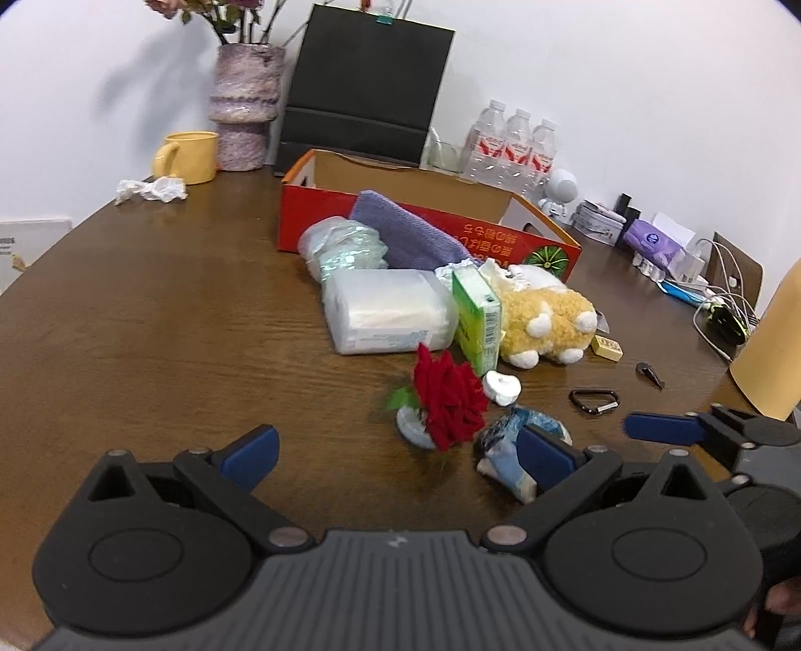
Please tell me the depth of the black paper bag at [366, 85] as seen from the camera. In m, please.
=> 0.531 metres
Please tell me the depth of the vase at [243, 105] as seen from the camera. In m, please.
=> 0.507 metres
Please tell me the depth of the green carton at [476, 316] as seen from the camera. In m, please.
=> 0.237 metres
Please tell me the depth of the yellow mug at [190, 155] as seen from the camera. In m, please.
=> 0.465 metres
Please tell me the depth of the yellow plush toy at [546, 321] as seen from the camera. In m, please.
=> 0.266 metres
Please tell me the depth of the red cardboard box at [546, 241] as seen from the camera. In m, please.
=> 0.372 metres
